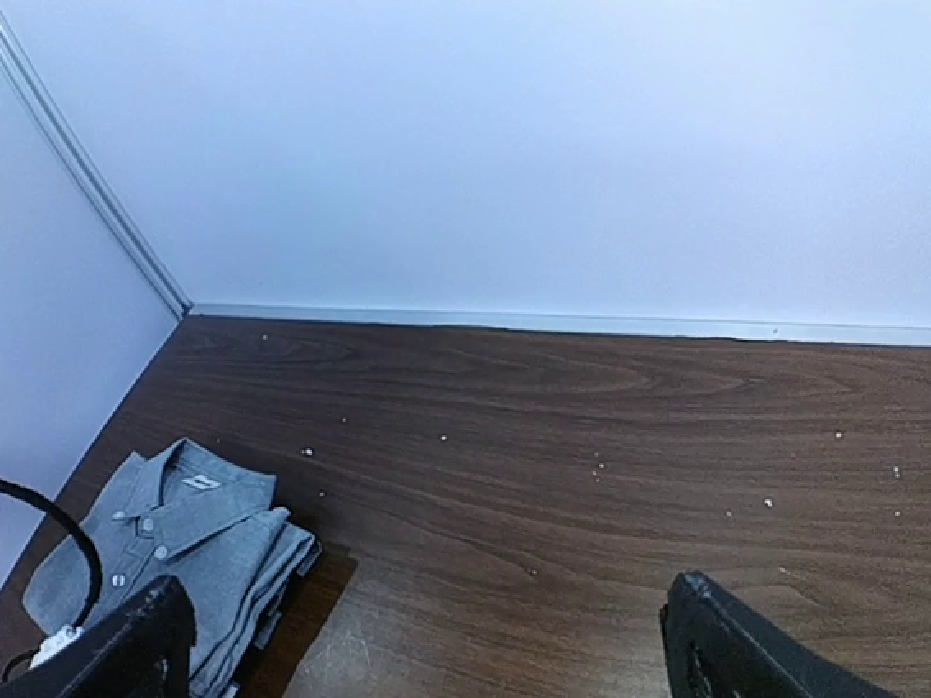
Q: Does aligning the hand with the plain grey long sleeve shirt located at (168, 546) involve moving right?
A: no
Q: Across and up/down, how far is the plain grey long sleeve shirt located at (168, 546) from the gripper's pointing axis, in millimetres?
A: left: 211mm, down: 244mm
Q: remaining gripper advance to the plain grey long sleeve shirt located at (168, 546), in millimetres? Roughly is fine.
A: roughly 229mm
